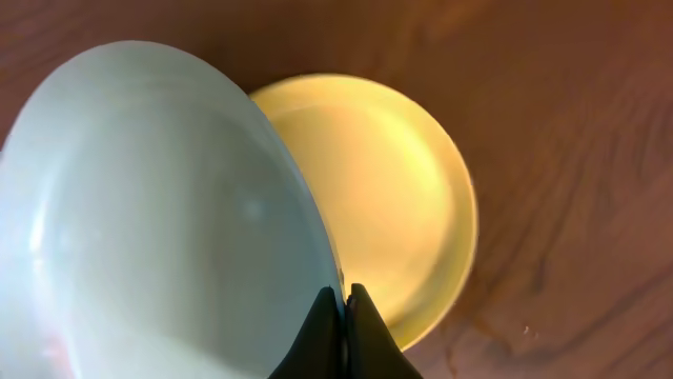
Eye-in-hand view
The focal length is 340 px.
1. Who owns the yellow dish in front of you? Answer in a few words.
I can't tell from the photo.
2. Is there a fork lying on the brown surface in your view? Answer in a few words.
No, there's no fork.
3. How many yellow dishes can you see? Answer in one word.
One
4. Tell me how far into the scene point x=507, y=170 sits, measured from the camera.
It's about 243 millimeters away.
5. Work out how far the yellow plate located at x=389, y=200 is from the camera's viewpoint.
About 235 millimeters from the camera.
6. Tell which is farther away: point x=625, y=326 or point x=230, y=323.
I'd go with point x=625, y=326.
